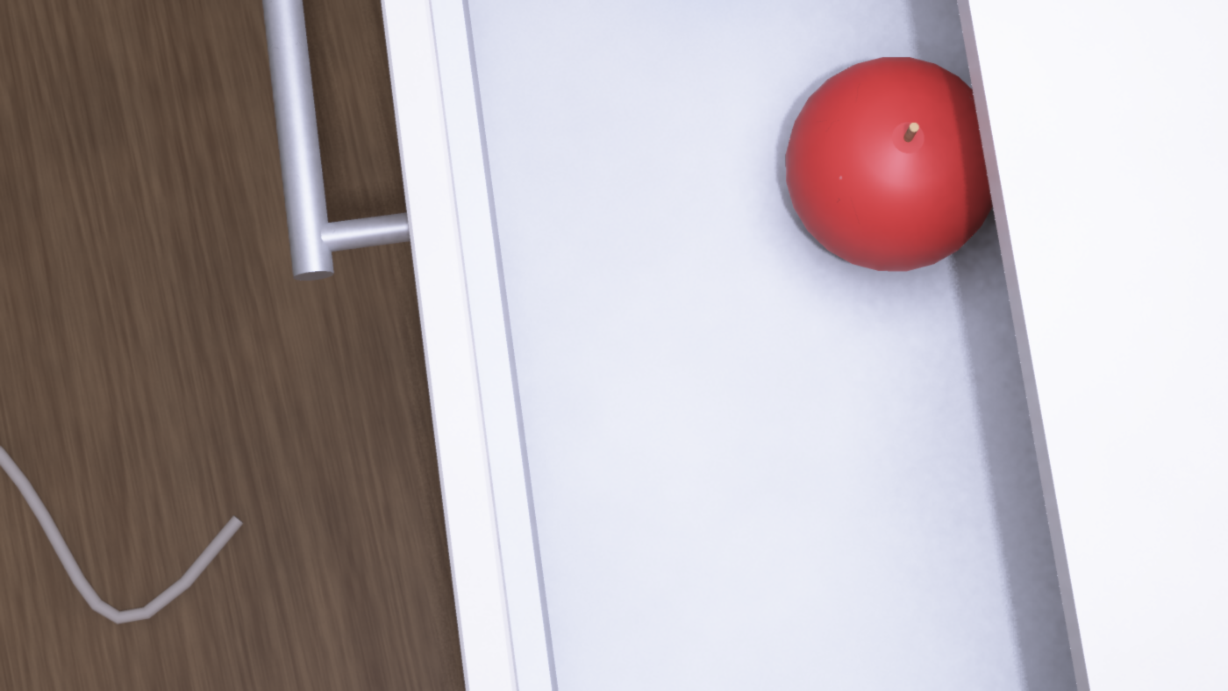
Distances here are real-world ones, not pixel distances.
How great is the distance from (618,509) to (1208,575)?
0.17m

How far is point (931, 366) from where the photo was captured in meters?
0.56

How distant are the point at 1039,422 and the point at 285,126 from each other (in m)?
0.21

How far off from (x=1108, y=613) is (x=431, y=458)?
469 millimetres

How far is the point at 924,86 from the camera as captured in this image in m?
0.52

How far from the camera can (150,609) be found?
860mm

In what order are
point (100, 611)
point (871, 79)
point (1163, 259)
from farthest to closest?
point (100, 611) > point (871, 79) > point (1163, 259)

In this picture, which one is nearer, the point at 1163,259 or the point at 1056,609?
the point at 1163,259

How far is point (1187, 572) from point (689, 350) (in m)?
0.16

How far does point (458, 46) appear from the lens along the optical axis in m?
0.51

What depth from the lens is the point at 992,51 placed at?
0.47m

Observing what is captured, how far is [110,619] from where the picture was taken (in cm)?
86.0

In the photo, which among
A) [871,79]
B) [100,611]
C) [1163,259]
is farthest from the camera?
[100,611]

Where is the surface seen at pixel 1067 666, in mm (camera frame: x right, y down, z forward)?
(128, 91, 548)

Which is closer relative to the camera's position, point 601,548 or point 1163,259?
point 1163,259

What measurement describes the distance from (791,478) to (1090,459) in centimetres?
11.6

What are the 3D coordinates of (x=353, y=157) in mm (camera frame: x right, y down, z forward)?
(-121, -88, 901)

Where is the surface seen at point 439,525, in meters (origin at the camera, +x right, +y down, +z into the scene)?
(-0.078, 0.081, 0.872)

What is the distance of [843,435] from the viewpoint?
0.56 meters

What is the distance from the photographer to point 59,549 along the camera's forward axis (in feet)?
2.83

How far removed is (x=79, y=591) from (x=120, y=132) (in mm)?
213

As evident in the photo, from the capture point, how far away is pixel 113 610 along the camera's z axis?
86.0cm

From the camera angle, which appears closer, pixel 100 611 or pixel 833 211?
pixel 833 211
